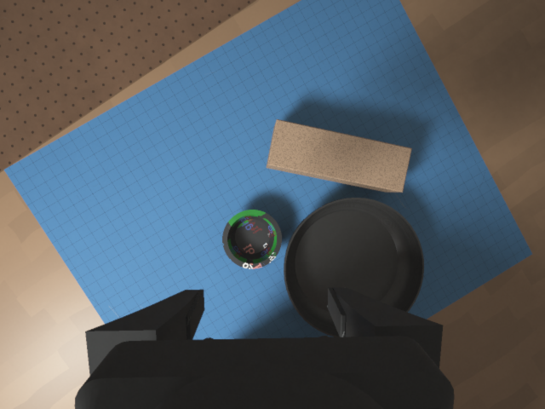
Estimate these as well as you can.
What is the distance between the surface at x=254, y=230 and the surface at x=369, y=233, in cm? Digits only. 11.1
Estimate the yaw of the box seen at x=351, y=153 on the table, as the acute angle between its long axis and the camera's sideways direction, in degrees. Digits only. 11
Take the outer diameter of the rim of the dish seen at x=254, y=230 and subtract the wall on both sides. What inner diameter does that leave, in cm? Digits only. 4.4
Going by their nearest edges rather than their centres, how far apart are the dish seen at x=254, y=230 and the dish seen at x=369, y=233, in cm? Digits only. 0.5
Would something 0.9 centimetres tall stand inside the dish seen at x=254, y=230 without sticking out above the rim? Yes.
